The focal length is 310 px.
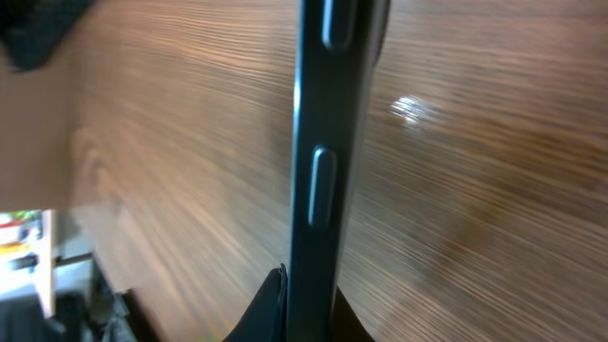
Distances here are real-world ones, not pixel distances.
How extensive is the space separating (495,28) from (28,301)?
2774mm

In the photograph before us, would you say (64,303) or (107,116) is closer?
(107,116)

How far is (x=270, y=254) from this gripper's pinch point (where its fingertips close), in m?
0.144

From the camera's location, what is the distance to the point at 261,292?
0.075 m

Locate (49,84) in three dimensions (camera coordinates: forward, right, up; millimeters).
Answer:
(623, -513, 176)

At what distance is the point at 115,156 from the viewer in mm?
473

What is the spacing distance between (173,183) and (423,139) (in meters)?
0.279

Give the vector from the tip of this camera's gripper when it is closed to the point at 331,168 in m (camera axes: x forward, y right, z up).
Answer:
(-0.046, 0.005, 0.035)

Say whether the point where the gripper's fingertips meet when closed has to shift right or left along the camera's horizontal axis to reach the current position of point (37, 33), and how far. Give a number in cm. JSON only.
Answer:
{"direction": "left", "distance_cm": 12.7}

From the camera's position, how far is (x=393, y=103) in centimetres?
16.0

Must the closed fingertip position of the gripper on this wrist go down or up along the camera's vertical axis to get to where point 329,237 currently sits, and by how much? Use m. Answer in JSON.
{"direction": "up", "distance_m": 0.023}

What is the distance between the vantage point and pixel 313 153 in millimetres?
48

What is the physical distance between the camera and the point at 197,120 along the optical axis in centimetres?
29.6

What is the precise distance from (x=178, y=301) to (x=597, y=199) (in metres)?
0.376

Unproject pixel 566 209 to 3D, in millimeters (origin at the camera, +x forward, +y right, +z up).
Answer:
(115, 100, -15)

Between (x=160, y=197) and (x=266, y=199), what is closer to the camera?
(x=266, y=199)

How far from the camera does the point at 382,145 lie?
0.166 metres

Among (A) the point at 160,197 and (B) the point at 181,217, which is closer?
(B) the point at 181,217

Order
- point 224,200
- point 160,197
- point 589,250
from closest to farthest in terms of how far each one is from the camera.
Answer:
point 589,250
point 224,200
point 160,197

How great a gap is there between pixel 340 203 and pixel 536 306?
12.5cm

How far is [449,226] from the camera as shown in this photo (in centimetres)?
14.5

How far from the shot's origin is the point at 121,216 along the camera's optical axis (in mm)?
474

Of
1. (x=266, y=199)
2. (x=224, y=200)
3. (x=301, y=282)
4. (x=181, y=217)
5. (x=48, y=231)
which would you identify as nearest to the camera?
(x=301, y=282)

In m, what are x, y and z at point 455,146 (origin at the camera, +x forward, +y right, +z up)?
(0.141, 0.071, 0.011)

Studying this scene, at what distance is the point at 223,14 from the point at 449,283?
25.5 cm

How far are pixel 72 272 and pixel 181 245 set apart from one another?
7.842ft

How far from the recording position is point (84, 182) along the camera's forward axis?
2.040ft
